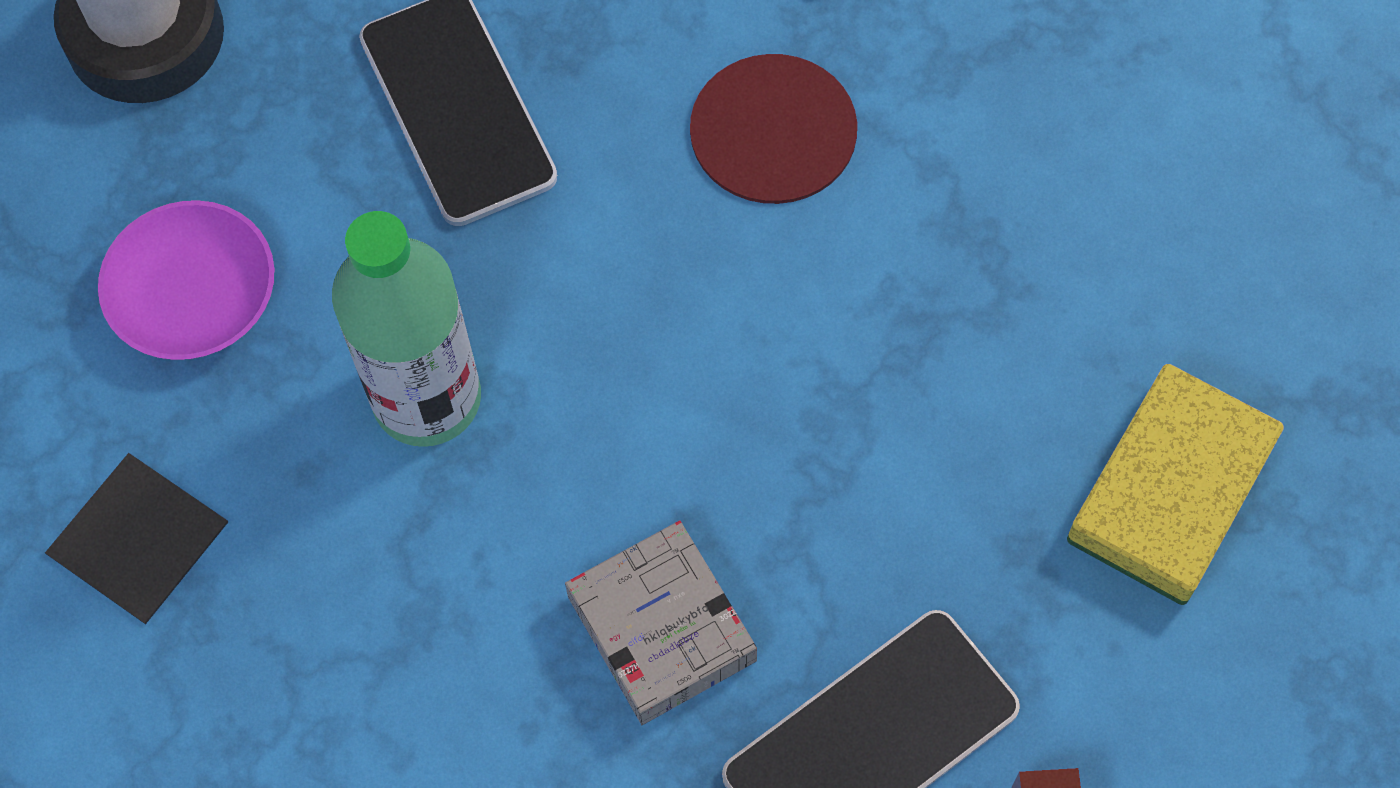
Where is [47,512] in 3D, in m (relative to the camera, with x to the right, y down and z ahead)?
(-0.360, 0.065, 1.262)

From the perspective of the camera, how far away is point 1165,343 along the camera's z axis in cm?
129.3

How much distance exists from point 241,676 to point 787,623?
0.294 m

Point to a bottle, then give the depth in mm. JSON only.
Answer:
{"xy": [405, 332], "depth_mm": 1144}

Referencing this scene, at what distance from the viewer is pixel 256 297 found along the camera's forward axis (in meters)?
1.300

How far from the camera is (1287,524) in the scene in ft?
4.102

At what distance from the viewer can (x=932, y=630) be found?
1221mm

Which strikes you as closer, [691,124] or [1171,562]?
[1171,562]

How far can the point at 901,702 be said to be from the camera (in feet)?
3.957

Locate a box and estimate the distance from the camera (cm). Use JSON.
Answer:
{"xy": [661, 622], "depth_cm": 120.5}

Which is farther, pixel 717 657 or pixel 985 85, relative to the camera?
pixel 985 85

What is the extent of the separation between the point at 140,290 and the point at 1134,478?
569mm

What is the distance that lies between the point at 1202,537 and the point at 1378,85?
0.323 m

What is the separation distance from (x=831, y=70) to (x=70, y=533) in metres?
0.514

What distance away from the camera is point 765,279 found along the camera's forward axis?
1.312 metres

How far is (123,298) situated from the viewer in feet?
4.271

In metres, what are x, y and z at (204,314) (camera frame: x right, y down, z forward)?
(-0.282, -0.045, 1.303)

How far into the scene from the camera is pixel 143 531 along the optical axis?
1255 mm

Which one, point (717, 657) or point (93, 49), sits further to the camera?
point (93, 49)
